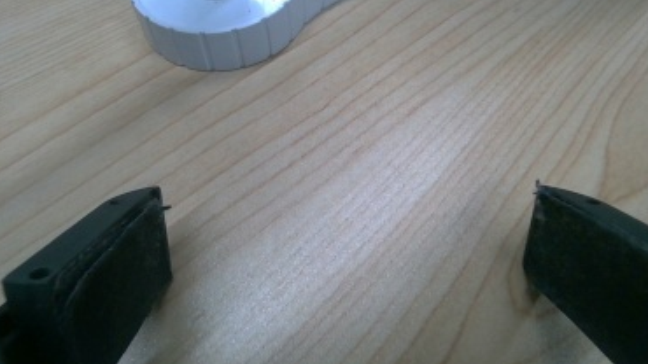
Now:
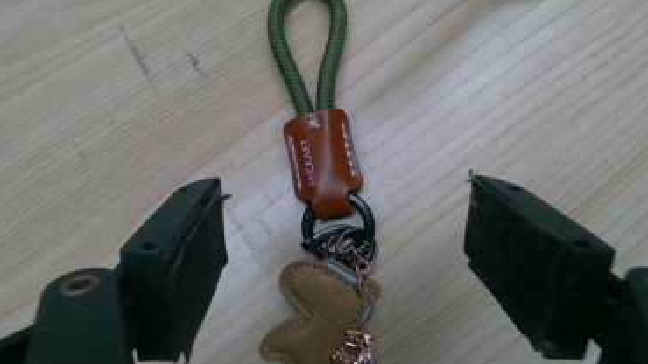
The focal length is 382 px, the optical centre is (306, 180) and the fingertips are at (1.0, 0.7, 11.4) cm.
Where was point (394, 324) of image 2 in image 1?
out of view
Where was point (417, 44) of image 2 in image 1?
[72, 136]
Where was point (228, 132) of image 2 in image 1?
out of view
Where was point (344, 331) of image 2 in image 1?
out of view
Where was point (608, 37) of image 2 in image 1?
[316, 119]
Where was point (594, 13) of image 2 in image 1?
[301, 92]
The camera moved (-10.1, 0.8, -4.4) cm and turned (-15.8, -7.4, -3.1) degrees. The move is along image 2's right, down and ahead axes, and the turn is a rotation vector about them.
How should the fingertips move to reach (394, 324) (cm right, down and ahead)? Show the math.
In image 1: out of view, so can't triangulate
Depth ≈ 13.8 cm
Right of the camera = (x - centre x) * depth / focal length = (394 - 306) * 13.8 / 382 = 3.2 cm
Down from the camera = (y - centre y) * depth / focal length = (324 - 180) * 13.8 / 382 = 5.2 cm
From the fingertips = (right, down, depth) - fingertips = (3.2, 5.2, 13.8) - (1.0, 0.7, 11.4) = (2.2, 4.5, 2.4) cm
If I closed now, would that point be between the fingertips? no
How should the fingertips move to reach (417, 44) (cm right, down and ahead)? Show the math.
In image 1: (72, 136)
Lens distortion: small
With the camera's turn undone = (72, 136) rotated by (15.8, 7.4, 3.1) degrees = (126, 18)
Shift in x = 126 - 417 = -291 px
Pixels from centre = 126 - 306 = -180 px
Depth = (focal length * move right - pixels from centre * move ahead) / shift = (382 * (-10.1) - (-180) * (-4.4)) / (-291) = (-3858.2 - 792) / (-291) = -4650.2 / (-291) = 16.0 cm
Right of the camera = (x - centre x) * depth / focal length = (417 - 306) * 16.0 / 382 = 4.6 cm
Down from the camera = (y - centre y) * depth / focal length = (44 - 180) * 16.0 / 382 = -5.7 cm
From the fingertips = (right, down, depth) - fingertips = (4.6, -5.7, 16.0) - (1.0, 0.7, 11.4) = (3.6, -6.4, 4.6) cm
If I closed now, would that point be between the fingertips? no
